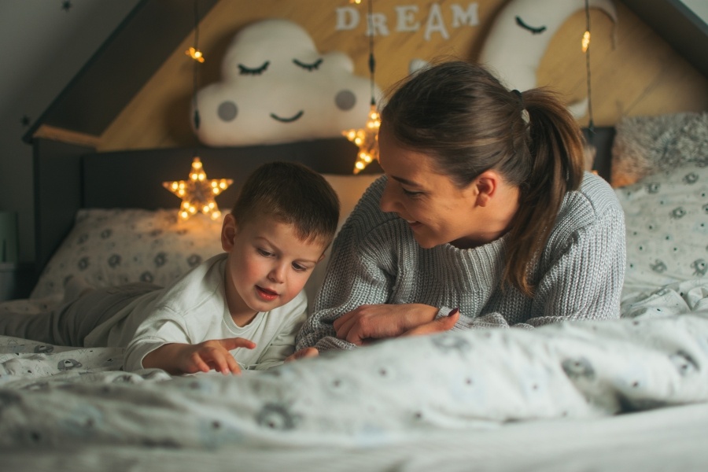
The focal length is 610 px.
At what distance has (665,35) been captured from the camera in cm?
210

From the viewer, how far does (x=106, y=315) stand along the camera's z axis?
4.81ft

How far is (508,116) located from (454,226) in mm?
217

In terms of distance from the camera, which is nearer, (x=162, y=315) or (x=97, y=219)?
(x=162, y=315)

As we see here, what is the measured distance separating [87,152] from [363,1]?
125 cm

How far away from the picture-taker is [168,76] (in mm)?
2521

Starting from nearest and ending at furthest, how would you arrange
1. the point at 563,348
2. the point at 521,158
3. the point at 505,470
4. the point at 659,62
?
the point at 505,470 < the point at 563,348 < the point at 521,158 < the point at 659,62

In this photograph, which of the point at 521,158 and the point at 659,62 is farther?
the point at 659,62

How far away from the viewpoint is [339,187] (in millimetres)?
1997

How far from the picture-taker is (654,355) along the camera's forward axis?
0.63 metres

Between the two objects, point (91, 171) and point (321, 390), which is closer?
point (321, 390)

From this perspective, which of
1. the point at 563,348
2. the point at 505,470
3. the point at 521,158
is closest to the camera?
the point at 505,470

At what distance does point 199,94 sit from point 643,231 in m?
1.59

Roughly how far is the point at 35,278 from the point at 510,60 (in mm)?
1879

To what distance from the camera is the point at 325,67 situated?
2.26 m

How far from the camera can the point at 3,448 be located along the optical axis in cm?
51

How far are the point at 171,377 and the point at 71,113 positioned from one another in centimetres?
178

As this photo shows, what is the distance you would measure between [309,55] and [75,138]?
3.22 feet

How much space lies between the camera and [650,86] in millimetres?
2154

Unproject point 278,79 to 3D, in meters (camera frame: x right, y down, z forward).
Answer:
(-0.28, -0.59, 2.27)

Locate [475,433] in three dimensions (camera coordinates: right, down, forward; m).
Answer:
(0.11, 0.18, 0.54)

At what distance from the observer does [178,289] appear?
3.98 ft

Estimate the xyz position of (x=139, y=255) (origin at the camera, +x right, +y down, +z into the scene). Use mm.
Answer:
(-715, 64, 2025)
